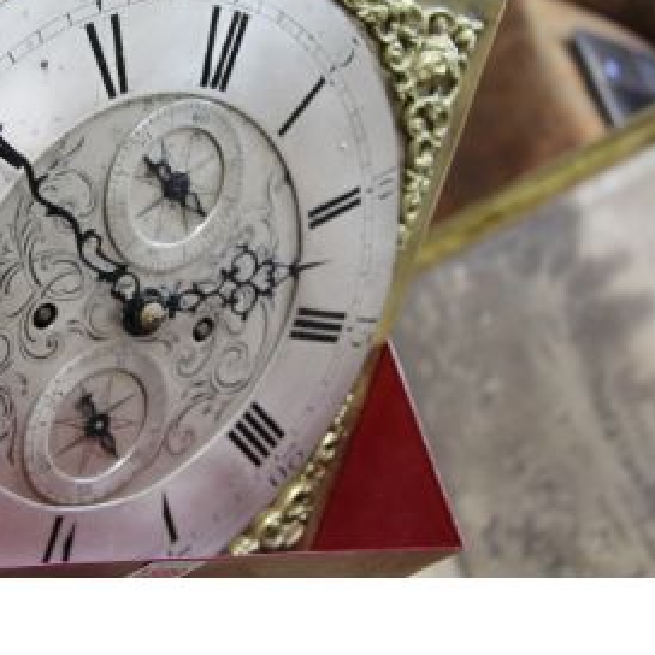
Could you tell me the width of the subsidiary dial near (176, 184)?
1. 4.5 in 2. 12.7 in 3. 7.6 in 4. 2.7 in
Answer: 4.
